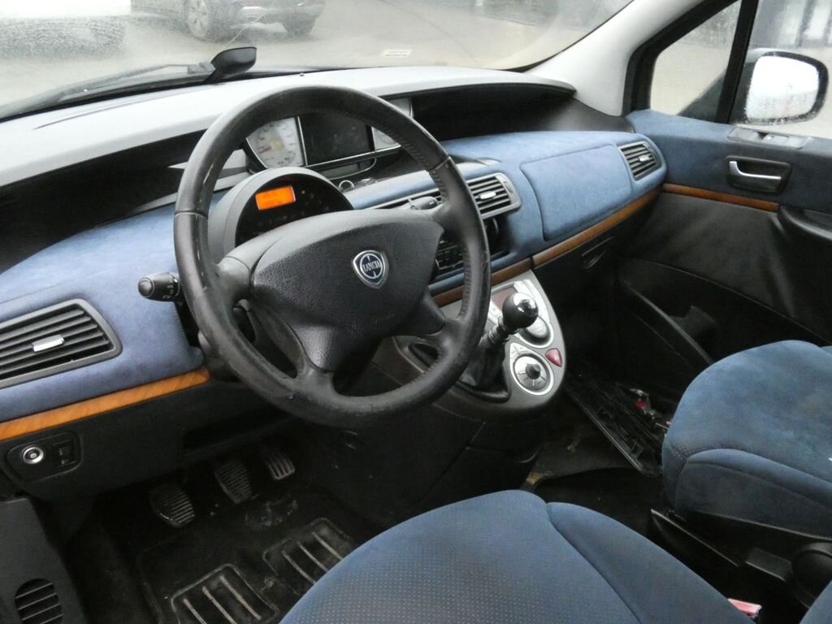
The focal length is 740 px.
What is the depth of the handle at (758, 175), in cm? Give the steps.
Edges: (727, 171), (787, 179)
True size ≈ 13.4 cm
Size in pixels = √((787 - 727)² + (179 - 171)²) = 61 px
Depth = focal length × true size / size in pixels = 740 × 13.4 / 61 = 162.6 cm
